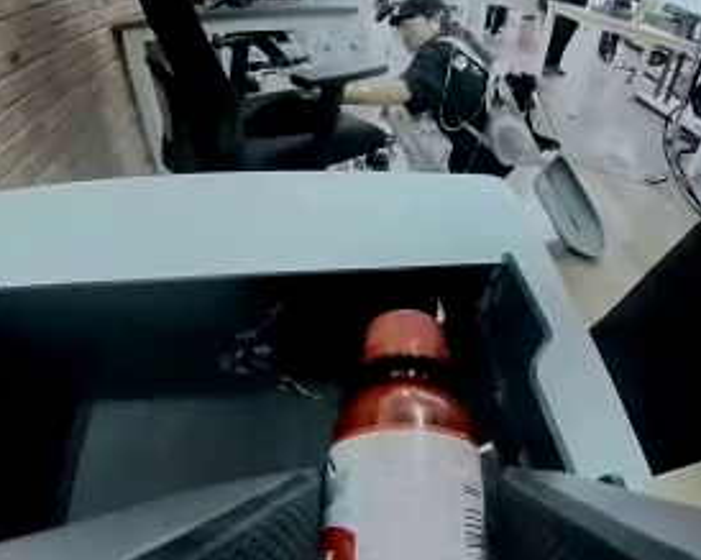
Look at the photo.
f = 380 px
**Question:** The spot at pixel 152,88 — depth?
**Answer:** Roughly 1256 mm.

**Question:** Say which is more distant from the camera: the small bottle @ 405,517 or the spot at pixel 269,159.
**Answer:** The spot at pixel 269,159.

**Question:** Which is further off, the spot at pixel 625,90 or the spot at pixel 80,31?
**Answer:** The spot at pixel 625,90.

